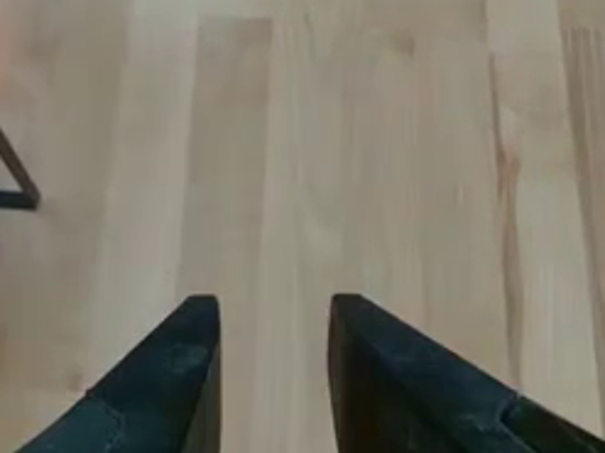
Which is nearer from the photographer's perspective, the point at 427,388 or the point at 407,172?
the point at 427,388

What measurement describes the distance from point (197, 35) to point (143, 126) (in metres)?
0.074

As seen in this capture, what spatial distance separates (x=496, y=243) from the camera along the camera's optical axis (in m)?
0.475

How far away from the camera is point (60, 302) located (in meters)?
0.442

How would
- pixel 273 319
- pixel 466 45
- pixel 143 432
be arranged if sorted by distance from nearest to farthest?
pixel 143 432, pixel 273 319, pixel 466 45

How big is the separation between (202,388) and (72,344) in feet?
1.242

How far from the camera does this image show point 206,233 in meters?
0.464

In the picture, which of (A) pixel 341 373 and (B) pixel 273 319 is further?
(B) pixel 273 319

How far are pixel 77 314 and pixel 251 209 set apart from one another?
0.118 meters

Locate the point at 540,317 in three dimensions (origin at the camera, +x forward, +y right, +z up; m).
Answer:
(0.461, 0.130, -0.050)

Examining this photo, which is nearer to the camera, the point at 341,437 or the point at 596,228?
the point at 341,437

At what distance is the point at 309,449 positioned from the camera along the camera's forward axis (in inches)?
16.71

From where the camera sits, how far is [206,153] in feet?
1.584

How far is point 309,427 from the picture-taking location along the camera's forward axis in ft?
1.407

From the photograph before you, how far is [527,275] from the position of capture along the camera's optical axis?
470 mm

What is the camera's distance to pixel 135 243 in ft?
1.503

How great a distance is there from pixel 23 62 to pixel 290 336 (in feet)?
0.810

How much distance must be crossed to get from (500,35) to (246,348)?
26.4 centimetres

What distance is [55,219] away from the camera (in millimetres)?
460

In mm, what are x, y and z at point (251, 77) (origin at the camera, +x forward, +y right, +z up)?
(505, -34, 96)

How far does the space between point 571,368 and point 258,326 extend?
17.2 cm

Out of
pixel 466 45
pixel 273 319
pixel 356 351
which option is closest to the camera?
pixel 356 351

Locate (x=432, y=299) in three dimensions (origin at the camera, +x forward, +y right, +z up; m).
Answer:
(0.460, 0.071, -0.041)
